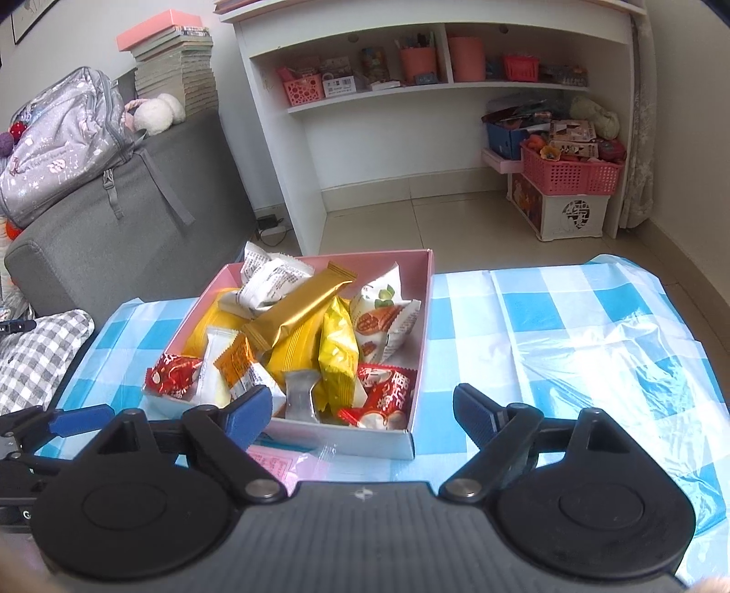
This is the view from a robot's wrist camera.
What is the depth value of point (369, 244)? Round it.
around 106 centimetres
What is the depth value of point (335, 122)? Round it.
around 105 centimetres
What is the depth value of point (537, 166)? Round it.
around 80 centimetres
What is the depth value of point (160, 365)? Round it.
around 27 centimetres
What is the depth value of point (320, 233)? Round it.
around 113 centimetres
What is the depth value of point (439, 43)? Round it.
around 73 centimetres
